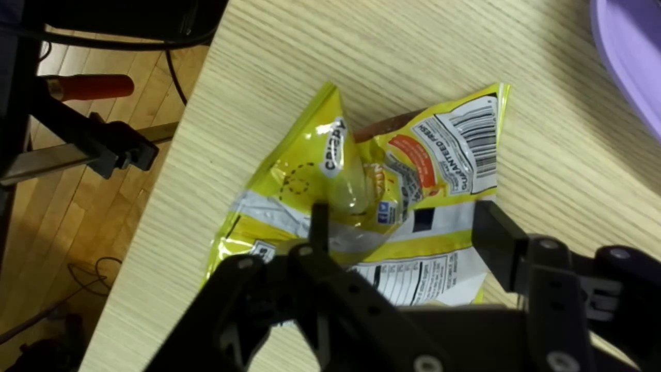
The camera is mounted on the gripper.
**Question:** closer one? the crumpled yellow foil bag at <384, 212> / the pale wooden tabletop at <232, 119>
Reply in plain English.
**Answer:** The crumpled yellow foil bag is nearer.

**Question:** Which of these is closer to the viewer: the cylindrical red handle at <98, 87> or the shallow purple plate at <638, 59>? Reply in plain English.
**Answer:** The shallow purple plate is nearer the lens.

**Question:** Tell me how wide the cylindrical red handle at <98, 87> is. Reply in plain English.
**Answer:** I'd estimate 2.2 cm.

